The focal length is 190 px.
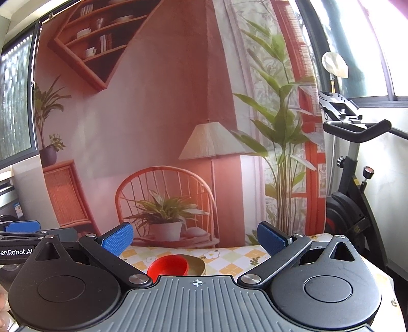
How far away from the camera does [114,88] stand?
0.615 m

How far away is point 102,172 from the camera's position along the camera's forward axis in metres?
0.696

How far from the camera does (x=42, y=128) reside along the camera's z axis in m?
0.626

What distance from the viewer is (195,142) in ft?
2.219

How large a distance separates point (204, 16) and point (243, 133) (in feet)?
1.672

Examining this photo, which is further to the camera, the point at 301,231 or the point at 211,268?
the point at 301,231

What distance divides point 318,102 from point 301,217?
0.503 m

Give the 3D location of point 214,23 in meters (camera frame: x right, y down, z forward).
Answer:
(0.074, -0.606, 0.562)

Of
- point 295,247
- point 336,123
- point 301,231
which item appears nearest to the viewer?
point 295,247

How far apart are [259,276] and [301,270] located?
0.055 ft

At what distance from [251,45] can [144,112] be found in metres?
0.492

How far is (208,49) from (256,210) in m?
0.666

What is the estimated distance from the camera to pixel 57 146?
0.652 metres

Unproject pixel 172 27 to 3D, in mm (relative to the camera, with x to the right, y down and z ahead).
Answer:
(-91, -579, 561)

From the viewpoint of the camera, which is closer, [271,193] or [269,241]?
[269,241]

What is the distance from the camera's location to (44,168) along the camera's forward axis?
668mm

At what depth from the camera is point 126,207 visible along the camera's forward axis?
2.461 feet

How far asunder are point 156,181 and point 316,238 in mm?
652

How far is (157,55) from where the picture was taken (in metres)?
0.591

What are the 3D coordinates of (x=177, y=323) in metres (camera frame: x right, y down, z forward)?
(-0.005, 0.037, 0.038)

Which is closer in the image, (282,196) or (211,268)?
(211,268)

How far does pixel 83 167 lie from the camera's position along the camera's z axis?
0.686 metres

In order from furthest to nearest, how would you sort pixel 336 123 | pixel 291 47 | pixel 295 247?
pixel 291 47, pixel 336 123, pixel 295 247
